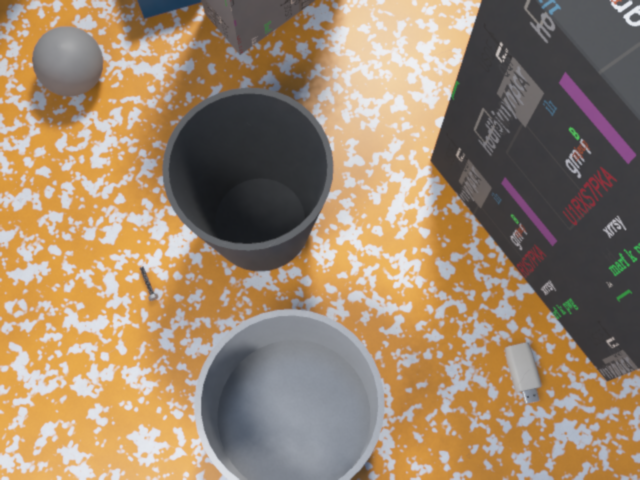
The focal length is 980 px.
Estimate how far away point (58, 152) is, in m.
0.573
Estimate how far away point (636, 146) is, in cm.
35.0
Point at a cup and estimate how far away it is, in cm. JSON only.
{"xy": [249, 175], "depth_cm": 55.9}
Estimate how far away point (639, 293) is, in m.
0.427
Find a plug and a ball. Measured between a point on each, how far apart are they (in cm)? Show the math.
Plug: at (523, 371), depth ≈ 53.2 cm
Ball: at (67, 61), depth ≈ 54.6 cm
Gap across the image ≈ 30.3 cm
Depth gap = 54.6 - 53.2 = 1.4 cm
Straight-line distance = √(gap across the image² + depth gap²) = √(30.3² + 1.4²) = 30.3 cm
